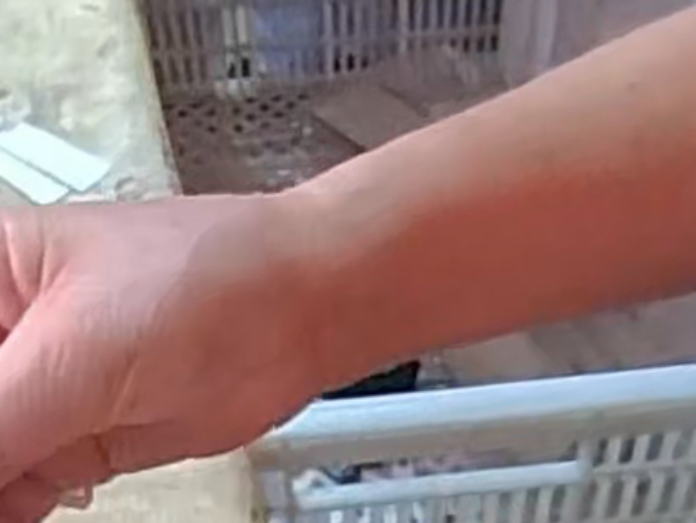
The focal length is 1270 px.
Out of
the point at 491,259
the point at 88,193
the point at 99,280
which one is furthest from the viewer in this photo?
the point at 88,193

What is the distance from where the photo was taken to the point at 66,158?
476 mm

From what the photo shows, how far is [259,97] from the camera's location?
1139 mm

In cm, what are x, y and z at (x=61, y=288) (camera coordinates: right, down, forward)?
(-6.0, 0.6, 26.6)

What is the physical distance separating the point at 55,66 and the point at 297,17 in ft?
1.953

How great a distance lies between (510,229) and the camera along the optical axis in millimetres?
328

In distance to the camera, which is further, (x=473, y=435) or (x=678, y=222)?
(x=473, y=435)

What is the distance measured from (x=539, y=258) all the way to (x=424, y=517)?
11.07 inches

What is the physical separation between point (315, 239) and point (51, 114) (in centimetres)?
24.0

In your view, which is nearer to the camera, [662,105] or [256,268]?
[256,268]

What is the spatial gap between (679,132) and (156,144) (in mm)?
205

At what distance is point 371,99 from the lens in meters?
1.113

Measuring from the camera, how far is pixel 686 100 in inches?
14.36

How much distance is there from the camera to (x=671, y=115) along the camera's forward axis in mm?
362

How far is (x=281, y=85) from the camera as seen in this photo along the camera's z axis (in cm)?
113.0

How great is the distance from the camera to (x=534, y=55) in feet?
3.635

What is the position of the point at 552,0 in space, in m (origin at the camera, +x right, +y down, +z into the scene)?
(0.176, -0.224, 1.083)

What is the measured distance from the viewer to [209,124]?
1.090 metres

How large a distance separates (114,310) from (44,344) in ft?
0.051

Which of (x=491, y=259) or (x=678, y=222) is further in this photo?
(x=678, y=222)

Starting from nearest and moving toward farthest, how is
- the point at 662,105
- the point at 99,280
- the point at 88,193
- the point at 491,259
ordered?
the point at 99,280, the point at 491,259, the point at 662,105, the point at 88,193

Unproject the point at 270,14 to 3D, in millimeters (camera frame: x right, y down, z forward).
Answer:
(-67, -213, 1087)
